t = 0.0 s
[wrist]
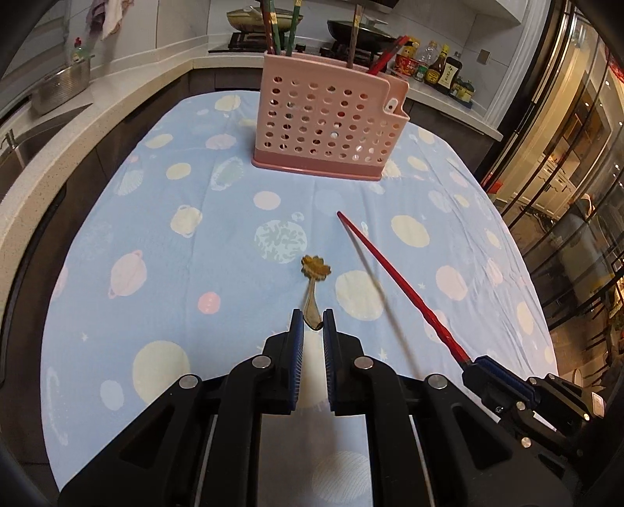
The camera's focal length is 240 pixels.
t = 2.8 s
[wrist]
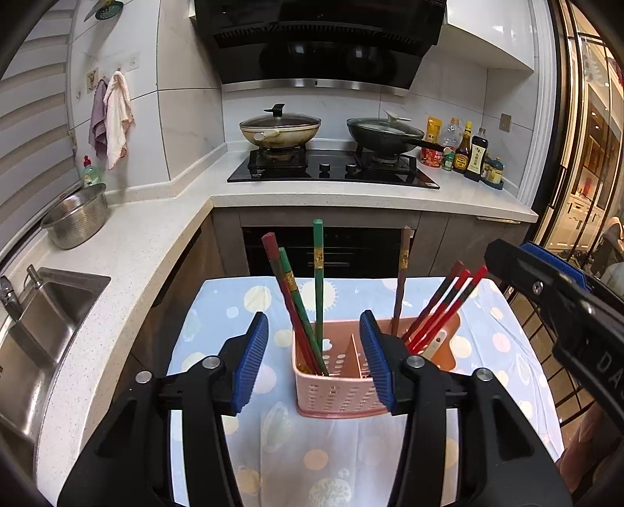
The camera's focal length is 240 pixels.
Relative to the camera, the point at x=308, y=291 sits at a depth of 17 inches.
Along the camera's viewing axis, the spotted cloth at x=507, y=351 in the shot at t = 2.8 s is 13 inches out.
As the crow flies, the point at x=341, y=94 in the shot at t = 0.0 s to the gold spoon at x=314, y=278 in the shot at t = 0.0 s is 8 inches.
